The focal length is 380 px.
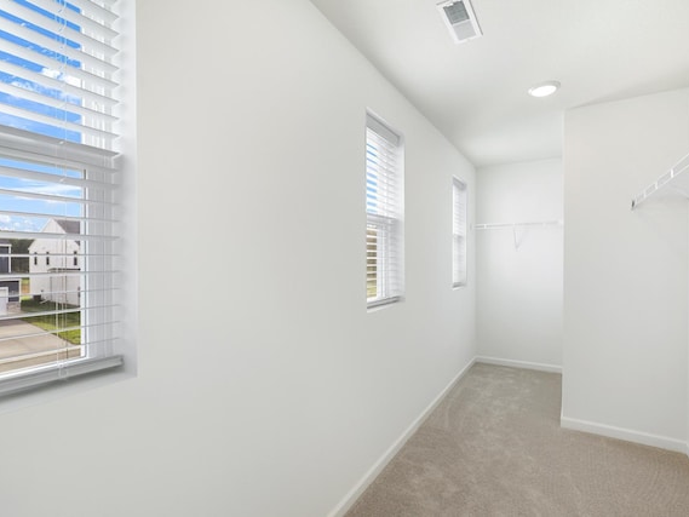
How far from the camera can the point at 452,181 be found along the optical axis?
3.92m

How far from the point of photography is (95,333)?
3.60ft

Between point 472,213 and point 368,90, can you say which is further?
point 472,213

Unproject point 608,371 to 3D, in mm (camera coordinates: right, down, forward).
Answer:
(2060, 878, 2967)

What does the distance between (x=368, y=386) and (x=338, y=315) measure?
60 cm

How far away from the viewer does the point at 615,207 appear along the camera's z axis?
2.93 m

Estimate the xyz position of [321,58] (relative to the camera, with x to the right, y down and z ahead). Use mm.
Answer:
(-113, -991, 1897)

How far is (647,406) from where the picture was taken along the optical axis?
2831mm

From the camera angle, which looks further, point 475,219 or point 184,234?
point 475,219

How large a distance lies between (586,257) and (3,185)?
3.47 meters

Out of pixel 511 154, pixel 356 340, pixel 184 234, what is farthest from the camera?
pixel 511 154

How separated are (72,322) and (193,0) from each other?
3.47 ft

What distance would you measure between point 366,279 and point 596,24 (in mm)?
1801

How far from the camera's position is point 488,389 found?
3.95m

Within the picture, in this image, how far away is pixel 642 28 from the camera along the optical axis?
1982 millimetres

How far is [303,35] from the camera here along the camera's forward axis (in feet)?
5.80

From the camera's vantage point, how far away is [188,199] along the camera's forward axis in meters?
1.22

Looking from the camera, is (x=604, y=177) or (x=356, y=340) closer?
(x=356, y=340)

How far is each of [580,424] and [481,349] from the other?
1929mm

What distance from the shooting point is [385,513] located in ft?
6.71

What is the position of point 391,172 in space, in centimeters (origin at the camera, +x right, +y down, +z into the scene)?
(35, -63, 278)

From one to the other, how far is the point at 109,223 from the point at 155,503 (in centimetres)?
83

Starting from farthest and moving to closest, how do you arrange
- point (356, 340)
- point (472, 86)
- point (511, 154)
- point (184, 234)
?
point (511, 154)
point (472, 86)
point (356, 340)
point (184, 234)
